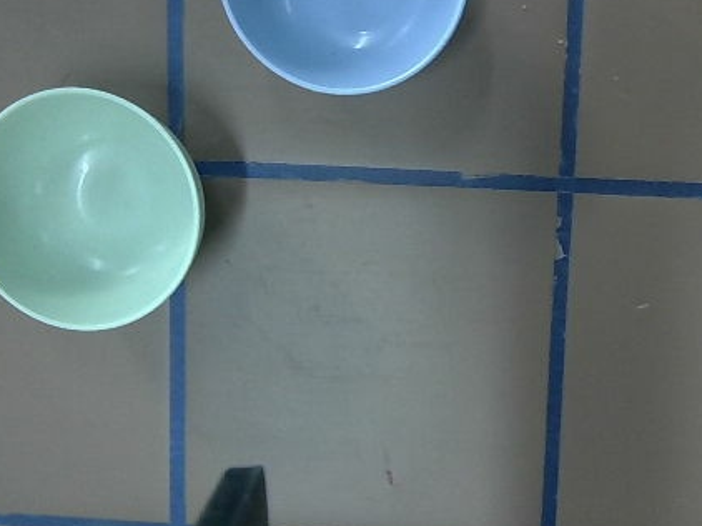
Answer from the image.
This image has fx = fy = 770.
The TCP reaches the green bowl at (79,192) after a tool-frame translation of 234 millimetres left, 29 millimetres up and 315 millimetres forward.
